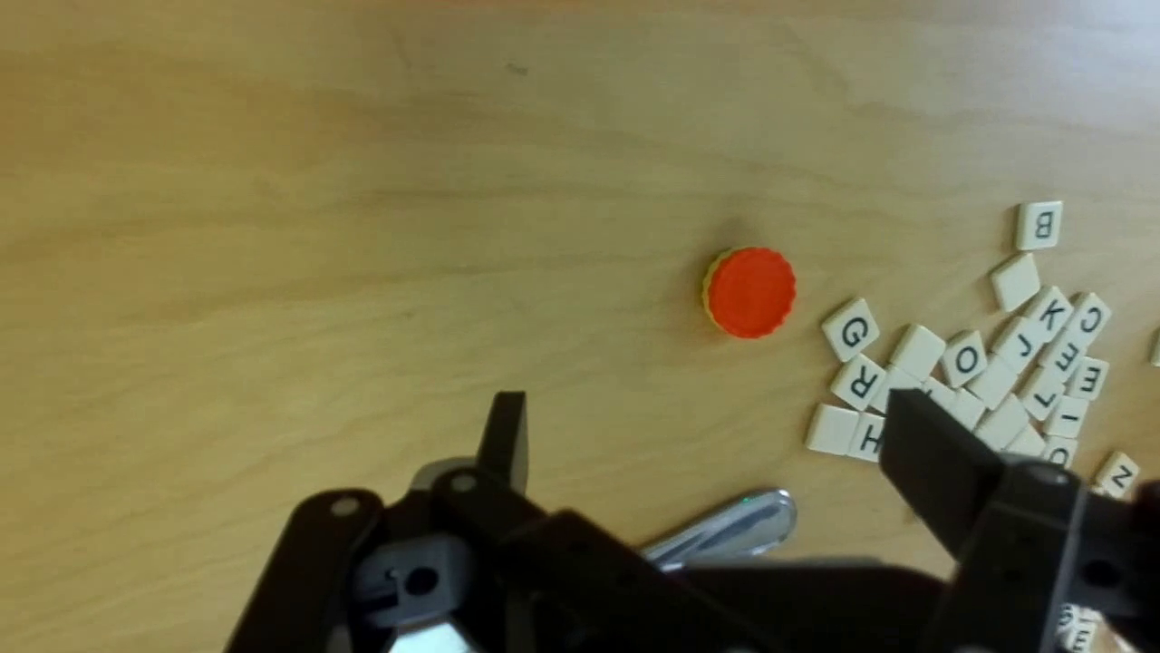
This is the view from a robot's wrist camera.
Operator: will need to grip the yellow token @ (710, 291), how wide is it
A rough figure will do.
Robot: ~3 cm
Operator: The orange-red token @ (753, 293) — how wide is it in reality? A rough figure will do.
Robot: ~3 cm
